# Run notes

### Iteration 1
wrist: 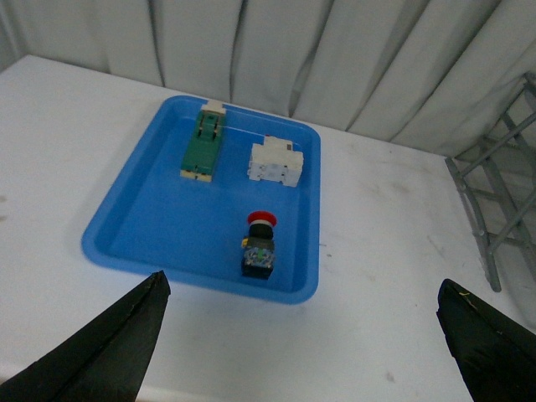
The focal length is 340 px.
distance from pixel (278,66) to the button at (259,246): 30.6cm

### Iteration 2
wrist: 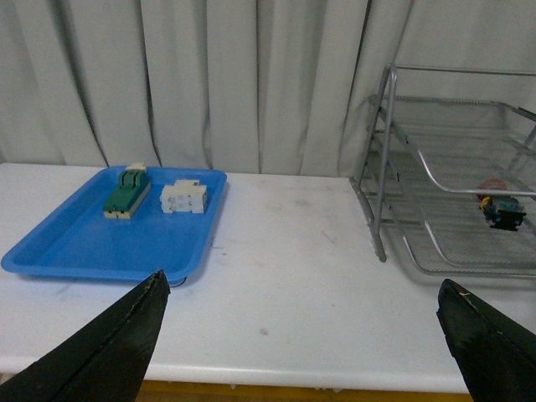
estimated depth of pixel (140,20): 59.1cm
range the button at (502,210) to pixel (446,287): 49.8cm

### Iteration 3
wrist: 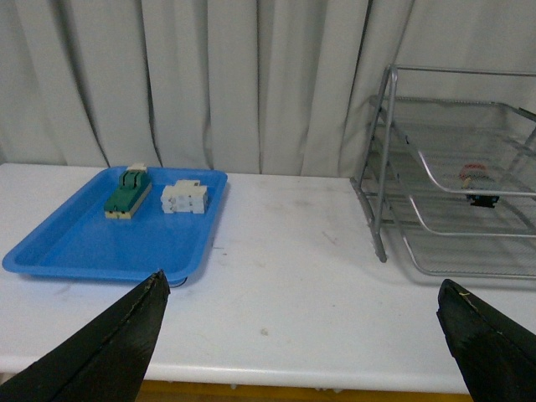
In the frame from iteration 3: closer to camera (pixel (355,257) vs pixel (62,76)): pixel (355,257)
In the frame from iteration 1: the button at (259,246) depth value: 38.4cm
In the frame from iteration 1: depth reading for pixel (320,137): 60.3cm
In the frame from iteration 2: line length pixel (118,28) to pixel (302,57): 33.4cm
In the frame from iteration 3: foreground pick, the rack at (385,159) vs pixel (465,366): pixel (465,366)
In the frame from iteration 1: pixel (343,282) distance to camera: 41.9cm
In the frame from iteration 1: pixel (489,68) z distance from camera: 48.2cm
